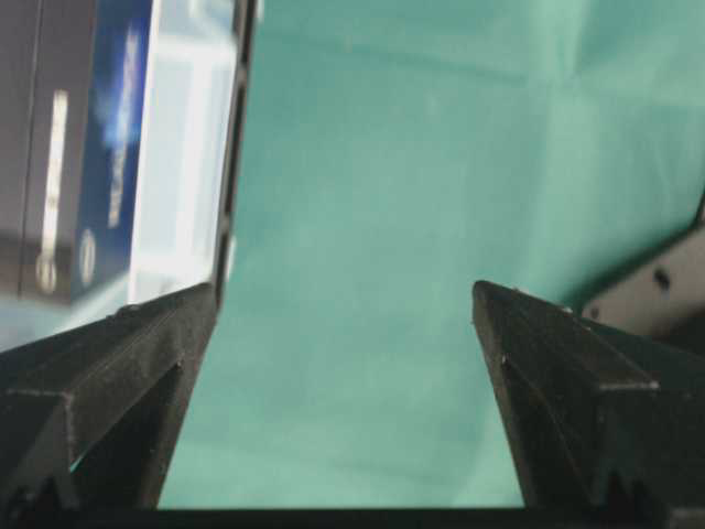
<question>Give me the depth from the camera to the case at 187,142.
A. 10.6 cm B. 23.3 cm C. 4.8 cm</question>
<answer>B. 23.3 cm</answer>
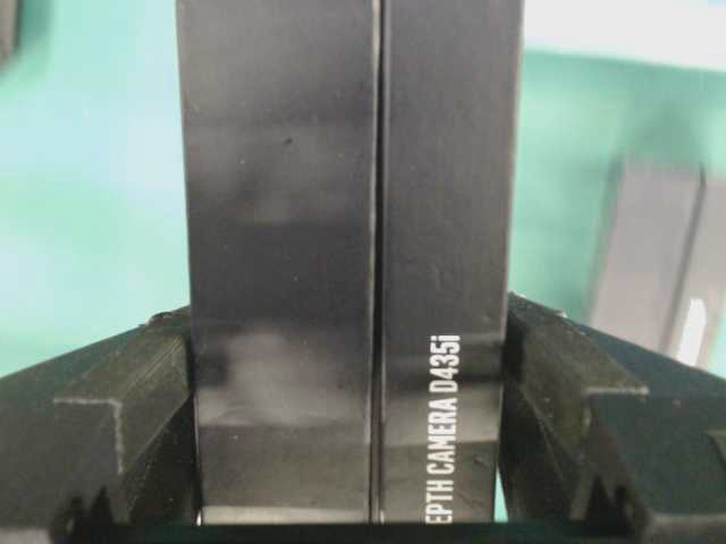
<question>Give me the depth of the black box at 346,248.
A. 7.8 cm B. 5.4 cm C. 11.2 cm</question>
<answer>C. 11.2 cm</answer>
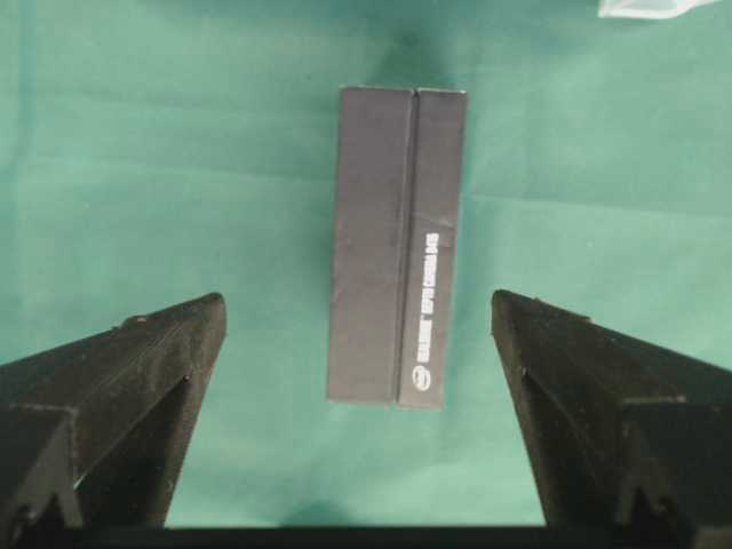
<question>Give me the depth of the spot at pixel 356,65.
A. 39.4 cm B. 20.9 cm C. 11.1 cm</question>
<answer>A. 39.4 cm</answer>
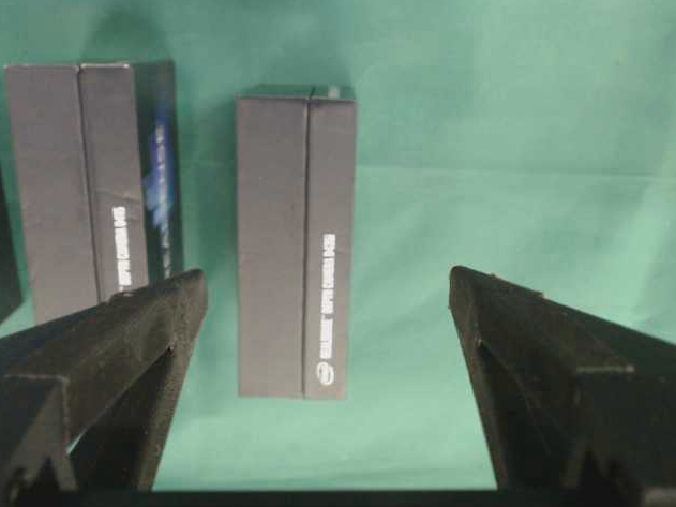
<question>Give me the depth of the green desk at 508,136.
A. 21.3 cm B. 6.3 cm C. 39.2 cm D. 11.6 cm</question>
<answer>C. 39.2 cm</answer>
